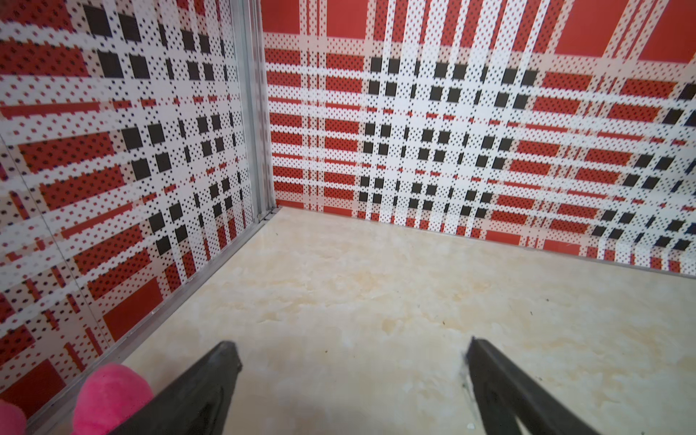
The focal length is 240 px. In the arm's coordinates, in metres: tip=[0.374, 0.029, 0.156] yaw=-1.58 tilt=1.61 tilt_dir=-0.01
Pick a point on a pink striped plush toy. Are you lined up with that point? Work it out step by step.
Pink striped plush toy: at (108, 395)
Spot straight below the gripper: below the image
Error right in the image ≈ -0.140 m
Error up in the image ≈ 0.026 m
Image right, in the arm's axes = (cos(yaw), sin(yaw)) = (cos(-1.58), sin(-1.58)) = (-0.009, -1.000)
Image up, in the arm's axes = (-sin(yaw), cos(yaw)) = (1.000, -0.009)
Move = error right × image right + error up × image up = -0.140 × (-0.009, -1.000) + 0.026 × (1.000, -0.009) = (0.027, 0.140) m
Target = tip + move = (0.374, 0.029) + (0.027, 0.140) = (0.401, 0.169) m
Length of the move = √(0.027² + 0.140²) = 0.143 m
Lined up (within 0.02 m)? 0.143 ≥ 0.02, so no
